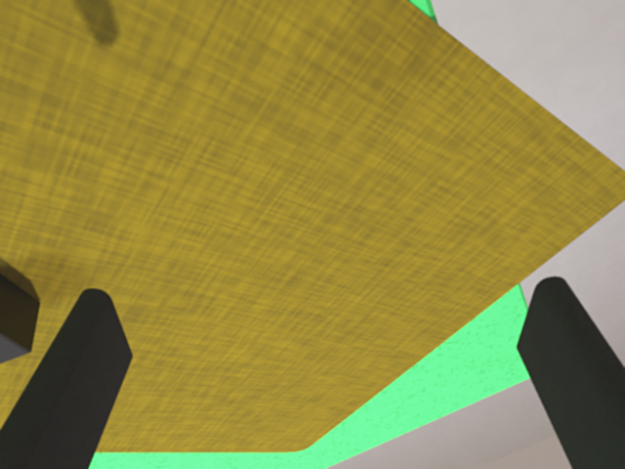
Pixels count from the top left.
How far do you reckon the surface at <226, 161> is from the surface at <224, 192>? Tell me briefly. Just about 1.4 cm.
What's the z-distance of the surface at <416, 282> from the camera? Tell me briefly. Maybe 24.6 cm.
Please report the distance between the lens and the surface at <226, 161>. Tell me briefly. 16.3 cm from the camera.
What's the camera's distance to the surface at <250, 337>? Tell me briefly. I'd say 24.5 cm.
depth from camera for the surface at <480, 290>
Tell me briefly. Roughly 26.8 cm.
